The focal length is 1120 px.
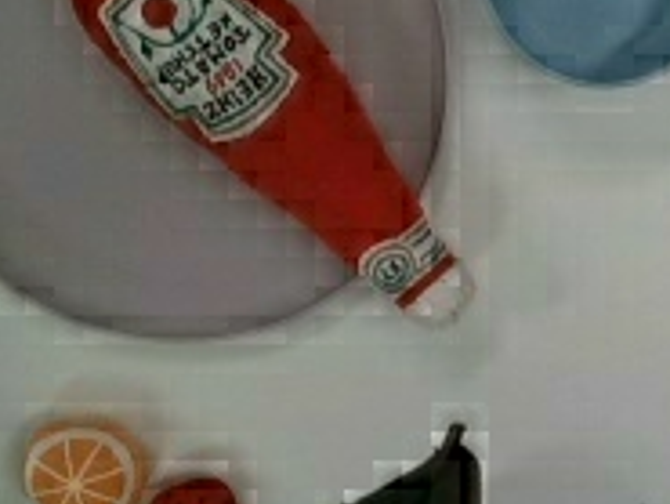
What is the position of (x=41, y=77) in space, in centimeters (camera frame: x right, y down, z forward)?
(-12.5, -7.5, 51.4)

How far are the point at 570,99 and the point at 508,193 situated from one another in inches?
2.06

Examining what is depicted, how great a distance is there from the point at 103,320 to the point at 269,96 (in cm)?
13.0

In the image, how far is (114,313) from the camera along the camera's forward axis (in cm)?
51.6

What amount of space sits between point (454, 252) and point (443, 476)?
1.222 ft

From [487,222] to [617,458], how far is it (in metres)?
0.122

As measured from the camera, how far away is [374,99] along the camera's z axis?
495mm

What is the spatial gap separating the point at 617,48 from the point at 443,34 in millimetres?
76

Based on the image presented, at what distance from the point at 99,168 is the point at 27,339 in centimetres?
8.4

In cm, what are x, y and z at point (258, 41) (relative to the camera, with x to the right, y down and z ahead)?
(-3.0, -8.5, 46.5)

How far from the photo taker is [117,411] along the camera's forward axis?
1.713 feet

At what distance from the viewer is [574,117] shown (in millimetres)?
507

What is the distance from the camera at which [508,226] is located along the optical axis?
0.507m

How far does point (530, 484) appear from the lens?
0.491 m

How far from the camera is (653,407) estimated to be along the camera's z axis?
1.594ft

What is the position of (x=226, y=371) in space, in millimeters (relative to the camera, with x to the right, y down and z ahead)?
(-48, 54, 517)

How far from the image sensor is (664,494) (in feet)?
1.573

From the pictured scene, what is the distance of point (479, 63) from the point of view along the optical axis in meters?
0.511
